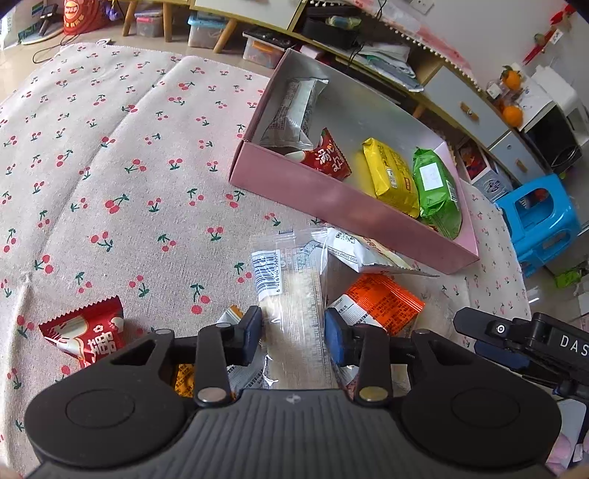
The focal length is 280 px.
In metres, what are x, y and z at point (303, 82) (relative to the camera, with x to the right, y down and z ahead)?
(0.012, -0.181, 0.256)

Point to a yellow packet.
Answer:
(392, 177)

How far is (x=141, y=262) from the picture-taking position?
15.0 cm

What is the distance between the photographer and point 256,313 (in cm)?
13.0

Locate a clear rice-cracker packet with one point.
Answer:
(294, 306)

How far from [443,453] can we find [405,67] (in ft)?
3.71

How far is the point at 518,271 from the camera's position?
0.34m

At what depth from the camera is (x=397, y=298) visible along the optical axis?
0.560 ft

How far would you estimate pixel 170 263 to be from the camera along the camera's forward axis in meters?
0.16

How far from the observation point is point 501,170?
1.07 metres

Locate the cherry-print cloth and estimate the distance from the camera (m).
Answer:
[110, 165], 0.166 m

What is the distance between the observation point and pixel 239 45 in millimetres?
859

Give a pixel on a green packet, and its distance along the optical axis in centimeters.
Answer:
[437, 192], 25.5 centimeters

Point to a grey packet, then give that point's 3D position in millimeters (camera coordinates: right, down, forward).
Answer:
(294, 110), at (2, -122, 218)

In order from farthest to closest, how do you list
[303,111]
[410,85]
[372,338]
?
[410,85] > [303,111] > [372,338]

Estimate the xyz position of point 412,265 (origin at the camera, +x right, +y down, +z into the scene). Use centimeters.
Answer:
(11.7, 1.4, 24.7)

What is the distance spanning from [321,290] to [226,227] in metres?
0.08

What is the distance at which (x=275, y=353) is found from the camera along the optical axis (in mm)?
133

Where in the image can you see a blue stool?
[541,220]

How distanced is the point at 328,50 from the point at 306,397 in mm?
1038

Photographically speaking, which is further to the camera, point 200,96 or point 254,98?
point 254,98

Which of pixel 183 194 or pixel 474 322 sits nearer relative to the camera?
pixel 474 322

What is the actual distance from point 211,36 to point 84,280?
1.08 m
